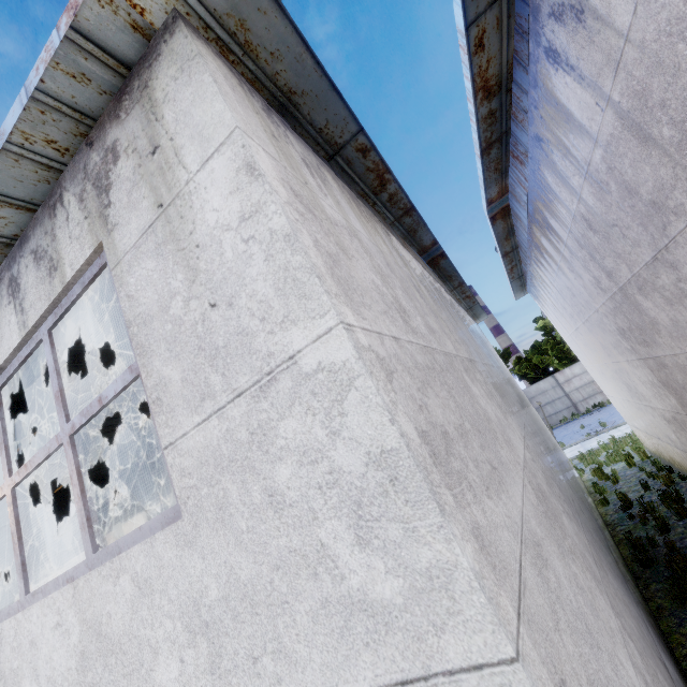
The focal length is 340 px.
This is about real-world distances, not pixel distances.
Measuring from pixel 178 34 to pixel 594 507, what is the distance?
1328cm

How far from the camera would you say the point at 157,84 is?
2418 millimetres

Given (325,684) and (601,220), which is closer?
(325,684)

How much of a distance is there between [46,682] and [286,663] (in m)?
2.30

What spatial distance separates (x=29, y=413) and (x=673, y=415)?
42.4 ft

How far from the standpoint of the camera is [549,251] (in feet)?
28.4

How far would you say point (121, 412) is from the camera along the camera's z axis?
8641 millimetres

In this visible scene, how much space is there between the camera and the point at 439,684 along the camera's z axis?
1257 millimetres

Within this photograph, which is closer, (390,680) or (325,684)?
(390,680)

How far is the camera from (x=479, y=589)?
1.22m

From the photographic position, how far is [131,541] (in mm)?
2242

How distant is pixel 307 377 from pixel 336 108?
140 inches

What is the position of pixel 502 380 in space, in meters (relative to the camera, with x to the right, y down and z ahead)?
(3.97, 0.92, 8.55)

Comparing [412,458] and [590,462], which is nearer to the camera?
[412,458]

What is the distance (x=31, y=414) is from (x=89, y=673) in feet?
16.7

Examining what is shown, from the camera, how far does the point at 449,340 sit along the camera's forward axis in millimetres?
4375

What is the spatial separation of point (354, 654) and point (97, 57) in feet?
12.8

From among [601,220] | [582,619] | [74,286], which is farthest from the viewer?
[601,220]

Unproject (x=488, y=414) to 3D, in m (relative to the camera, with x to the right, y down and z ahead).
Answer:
(1.53, 0.75, 3.62)

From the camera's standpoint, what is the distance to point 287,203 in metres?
1.94

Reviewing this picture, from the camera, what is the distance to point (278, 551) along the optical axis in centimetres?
163

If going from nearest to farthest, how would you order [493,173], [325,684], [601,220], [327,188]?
[325,684], [327,188], [601,220], [493,173]

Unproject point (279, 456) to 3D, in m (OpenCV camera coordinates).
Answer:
(-0.31, 0.55, 1.67)
